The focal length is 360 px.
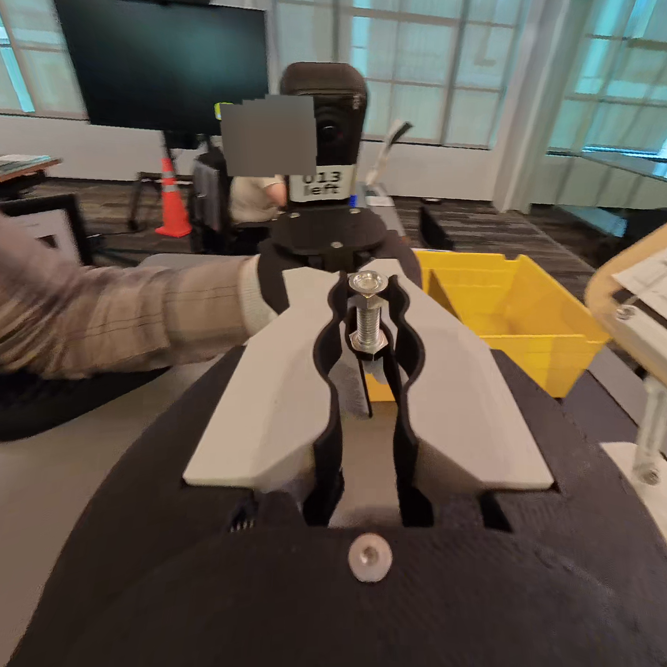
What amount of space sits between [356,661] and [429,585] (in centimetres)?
1.2

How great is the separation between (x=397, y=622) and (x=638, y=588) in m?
0.035

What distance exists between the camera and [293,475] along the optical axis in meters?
0.070

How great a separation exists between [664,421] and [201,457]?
1.161 feet

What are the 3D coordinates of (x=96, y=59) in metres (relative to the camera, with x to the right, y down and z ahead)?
(-1.966, -2.320, 3.093)

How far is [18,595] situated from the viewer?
0.887ft

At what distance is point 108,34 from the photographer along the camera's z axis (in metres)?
2.990

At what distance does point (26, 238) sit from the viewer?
35.3 centimetres

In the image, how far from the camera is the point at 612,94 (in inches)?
158.81

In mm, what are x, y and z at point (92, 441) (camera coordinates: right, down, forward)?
(-223, 101, 370)

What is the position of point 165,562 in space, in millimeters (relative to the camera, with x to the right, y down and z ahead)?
(-24, 33, 57)

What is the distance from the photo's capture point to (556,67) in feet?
12.583

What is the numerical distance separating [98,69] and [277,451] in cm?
429.3

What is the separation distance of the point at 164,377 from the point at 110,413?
6.2 cm

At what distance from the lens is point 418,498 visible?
30.2cm

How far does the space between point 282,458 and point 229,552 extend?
18 mm

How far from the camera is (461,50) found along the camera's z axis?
408.4cm

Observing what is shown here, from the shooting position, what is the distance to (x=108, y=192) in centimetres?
478.6
